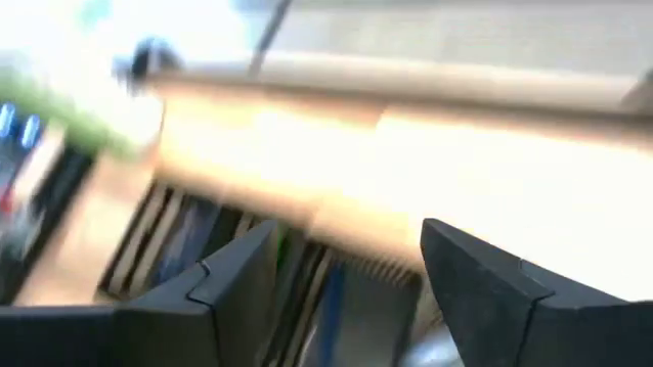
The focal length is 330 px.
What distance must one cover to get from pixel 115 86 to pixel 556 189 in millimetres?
525

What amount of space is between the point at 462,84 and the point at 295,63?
0.720ft

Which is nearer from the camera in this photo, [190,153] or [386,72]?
[386,72]

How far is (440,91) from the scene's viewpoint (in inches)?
14.12

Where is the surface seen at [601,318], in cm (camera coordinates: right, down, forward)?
(3.8, 1.9, 4.7)

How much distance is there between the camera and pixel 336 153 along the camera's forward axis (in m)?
0.385

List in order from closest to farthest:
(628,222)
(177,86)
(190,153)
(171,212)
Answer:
(628,222) < (171,212) < (190,153) < (177,86)

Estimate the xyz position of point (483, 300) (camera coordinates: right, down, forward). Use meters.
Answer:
(0.035, 0.026, 0.073)

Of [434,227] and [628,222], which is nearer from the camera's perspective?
[434,227]

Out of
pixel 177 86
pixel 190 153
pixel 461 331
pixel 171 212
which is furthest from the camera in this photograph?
pixel 177 86

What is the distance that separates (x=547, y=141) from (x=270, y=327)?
0.300 metres

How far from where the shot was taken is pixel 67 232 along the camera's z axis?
50.5 centimetres

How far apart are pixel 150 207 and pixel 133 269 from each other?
7.6 centimetres

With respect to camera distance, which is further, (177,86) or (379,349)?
(177,86)

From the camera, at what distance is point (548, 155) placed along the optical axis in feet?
0.995

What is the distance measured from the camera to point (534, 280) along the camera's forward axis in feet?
0.214

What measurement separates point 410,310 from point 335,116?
23.2 cm

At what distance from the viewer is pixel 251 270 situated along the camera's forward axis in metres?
0.078

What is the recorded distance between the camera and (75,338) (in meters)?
0.035

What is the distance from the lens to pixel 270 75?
46.8 cm

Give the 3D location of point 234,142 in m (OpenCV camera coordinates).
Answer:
(-0.123, -0.055, 0.448)

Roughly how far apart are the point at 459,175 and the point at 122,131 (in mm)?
446

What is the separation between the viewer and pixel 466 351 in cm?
8.2
